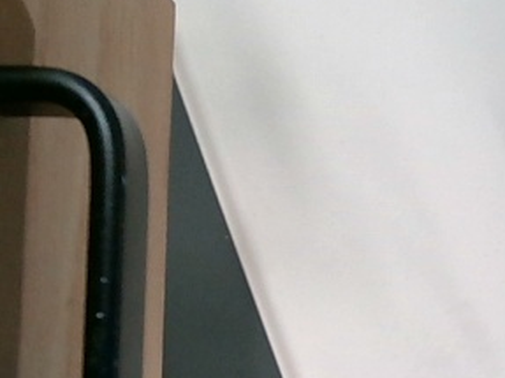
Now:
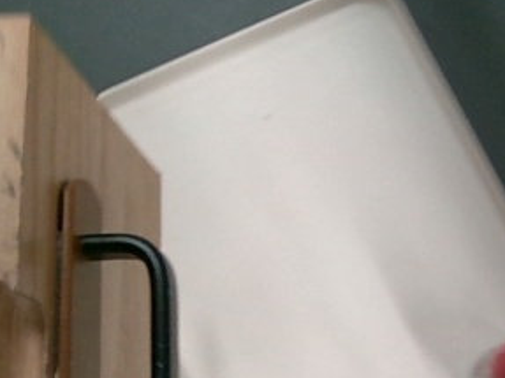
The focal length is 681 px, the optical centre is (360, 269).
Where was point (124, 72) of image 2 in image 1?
out of view
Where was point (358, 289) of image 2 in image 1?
[487, 189]
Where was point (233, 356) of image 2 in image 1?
[321, 264]
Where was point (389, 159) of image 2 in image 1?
out of view
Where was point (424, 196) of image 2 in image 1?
out of view
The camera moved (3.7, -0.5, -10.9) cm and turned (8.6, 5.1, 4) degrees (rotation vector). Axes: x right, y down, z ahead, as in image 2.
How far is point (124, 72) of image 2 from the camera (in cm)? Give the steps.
Match in image 1: out of view, so can't triangulate
Depth ≈ 53.1 cm
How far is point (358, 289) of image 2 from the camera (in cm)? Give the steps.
Match in image 1: (487, 189)
Lens distortion: small
With the camera's turn undone = (487, 189) rotated by (-8.6, -5.1, -4) degrees = (422, 286)
Parallax in x = 422 - 358 = 64 px
Pixels from centre = 422 - 360 = 62 px
Depth = (focal length · move right - pixels from centre · move ahead) / parallax = (681 · 3.7 - 62 · (-10.9)) / 64 = (2519.7 - (-675.8)) / 64 = 3195.5 / 64 = 49.9 cm
